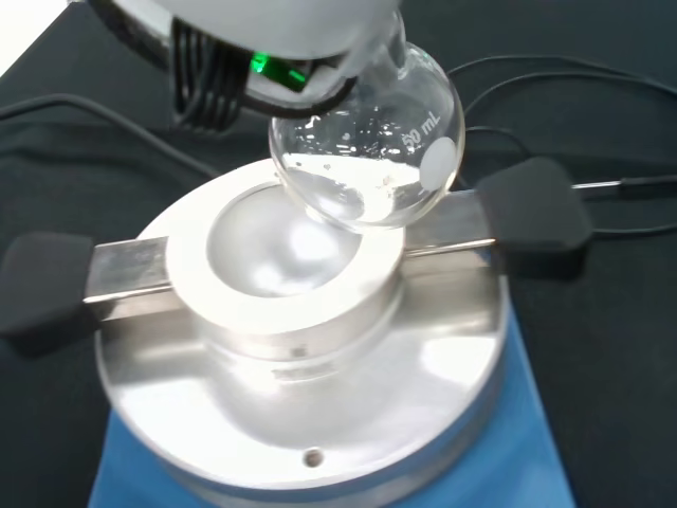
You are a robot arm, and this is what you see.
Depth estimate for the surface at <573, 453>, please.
Approx. 27.7 cm

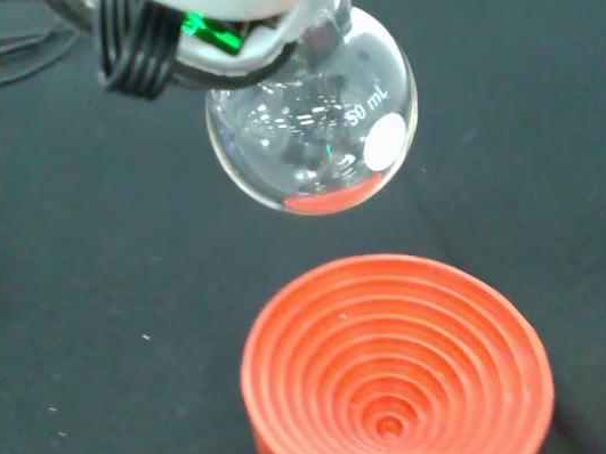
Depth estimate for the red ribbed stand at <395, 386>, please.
Approx. 24.2 cm

